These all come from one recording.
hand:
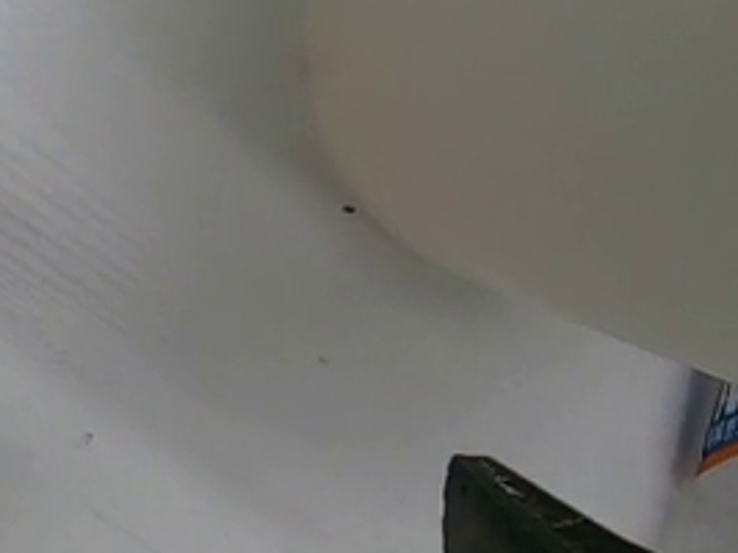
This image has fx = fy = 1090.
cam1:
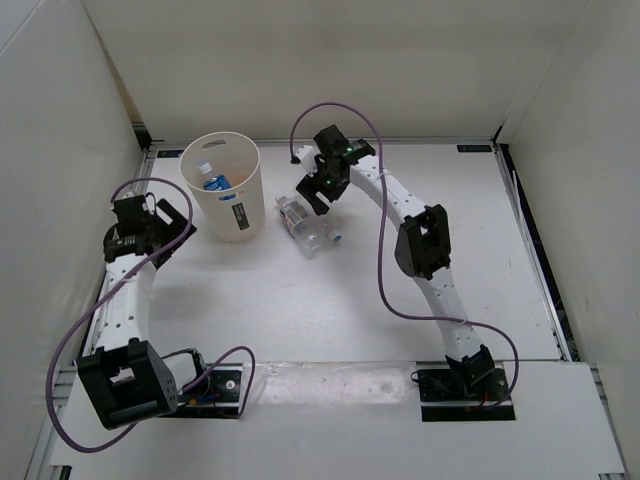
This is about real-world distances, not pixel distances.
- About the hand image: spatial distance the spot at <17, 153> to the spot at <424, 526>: 17.9 cm
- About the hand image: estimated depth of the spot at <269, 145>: 30.1 cm
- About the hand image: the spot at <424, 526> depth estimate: 35.5 cm
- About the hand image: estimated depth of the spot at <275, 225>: 30.7 cm
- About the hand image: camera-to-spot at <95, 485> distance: 29.0 cm
